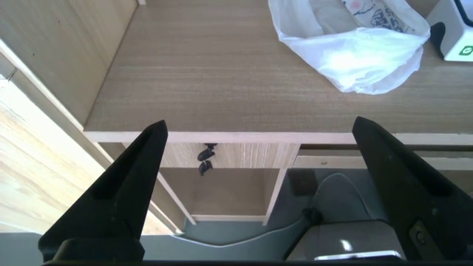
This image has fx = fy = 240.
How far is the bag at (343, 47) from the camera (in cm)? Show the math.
True span ≈ 17.4 cm
Opposite edges: (289, 47), (421, 47)
Apparent span = 421 − 289 = 132 px
Distance = focal length × true span / apparent span = 240 × 17.4 / 132 = 31.6 cm
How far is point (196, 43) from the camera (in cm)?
41.6
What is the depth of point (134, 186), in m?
0.090
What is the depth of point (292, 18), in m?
0.420
